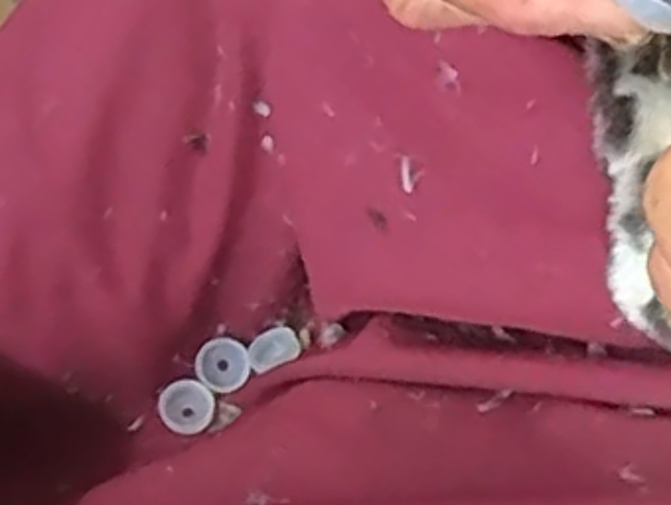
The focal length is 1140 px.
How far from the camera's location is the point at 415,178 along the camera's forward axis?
0.950 feet

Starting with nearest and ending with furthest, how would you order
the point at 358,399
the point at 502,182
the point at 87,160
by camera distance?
the point at 502,182 < the point at 358,399 < the point at 87,160

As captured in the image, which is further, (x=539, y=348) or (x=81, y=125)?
(x=81, y=125)

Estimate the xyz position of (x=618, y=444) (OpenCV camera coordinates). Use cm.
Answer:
(6.6, 4.5, 26.0)

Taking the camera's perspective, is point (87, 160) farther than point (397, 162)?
Yes

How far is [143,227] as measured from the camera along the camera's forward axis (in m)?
0.34

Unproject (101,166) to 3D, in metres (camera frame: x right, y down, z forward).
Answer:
(-0.068, -0.025, 0.335)

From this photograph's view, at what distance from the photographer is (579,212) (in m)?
0.26

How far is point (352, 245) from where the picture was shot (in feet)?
1.01

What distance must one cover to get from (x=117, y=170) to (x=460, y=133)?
111mm

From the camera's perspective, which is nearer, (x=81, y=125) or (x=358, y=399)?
(x=358, y=399)

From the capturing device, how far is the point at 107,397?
343mm

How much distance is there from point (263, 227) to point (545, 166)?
106mm

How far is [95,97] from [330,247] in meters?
0.09

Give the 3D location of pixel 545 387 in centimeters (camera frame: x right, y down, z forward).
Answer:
(5.1, 3.3, 27.3)

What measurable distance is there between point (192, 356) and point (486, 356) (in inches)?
4.29

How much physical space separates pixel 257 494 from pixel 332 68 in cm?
11.1

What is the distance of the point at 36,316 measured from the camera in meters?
0.33

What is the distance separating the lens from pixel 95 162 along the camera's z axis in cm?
33.4

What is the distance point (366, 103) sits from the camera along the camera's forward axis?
296 millimetres

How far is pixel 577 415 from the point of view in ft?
0.89

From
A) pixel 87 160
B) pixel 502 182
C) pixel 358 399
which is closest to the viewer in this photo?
pixel 502 182
